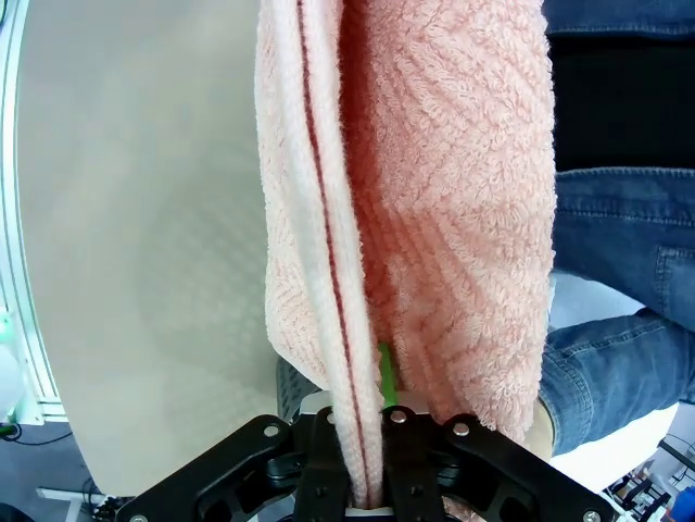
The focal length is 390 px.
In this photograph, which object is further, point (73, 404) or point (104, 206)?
point (73, 404)

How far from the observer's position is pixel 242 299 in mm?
509

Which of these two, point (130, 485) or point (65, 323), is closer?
point (65, 323)

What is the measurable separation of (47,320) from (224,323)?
26.4 cm

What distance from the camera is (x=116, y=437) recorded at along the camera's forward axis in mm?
503

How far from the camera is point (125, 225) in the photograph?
0.438m

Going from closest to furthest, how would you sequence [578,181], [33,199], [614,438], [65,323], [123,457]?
[578,181]
[33,199]
[65,323]
[123,457]
[614,438]

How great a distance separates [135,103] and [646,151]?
0.543m

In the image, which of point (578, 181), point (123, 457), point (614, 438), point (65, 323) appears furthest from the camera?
point (614, 438)

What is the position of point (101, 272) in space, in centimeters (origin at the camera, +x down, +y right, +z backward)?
(0.5, -32.1, -44.2)

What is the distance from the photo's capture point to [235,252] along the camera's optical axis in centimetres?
49.0

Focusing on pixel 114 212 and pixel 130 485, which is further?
pixel 130 485

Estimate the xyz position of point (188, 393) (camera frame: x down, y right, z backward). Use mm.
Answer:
(181, -232, -520)

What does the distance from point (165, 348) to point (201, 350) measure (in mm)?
51

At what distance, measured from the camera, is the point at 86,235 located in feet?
1.393

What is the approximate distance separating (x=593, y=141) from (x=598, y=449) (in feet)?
3.541

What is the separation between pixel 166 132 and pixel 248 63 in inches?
5.14

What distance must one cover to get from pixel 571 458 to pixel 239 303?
100.3cm

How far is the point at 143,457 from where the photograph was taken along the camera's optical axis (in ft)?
1.723

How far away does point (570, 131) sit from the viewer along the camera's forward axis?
318 millimetres

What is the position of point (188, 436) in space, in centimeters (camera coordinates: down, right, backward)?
(26.0, -24.8, -53.8)

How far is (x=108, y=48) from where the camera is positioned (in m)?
0.370

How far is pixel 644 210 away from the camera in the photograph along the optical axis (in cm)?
26.9
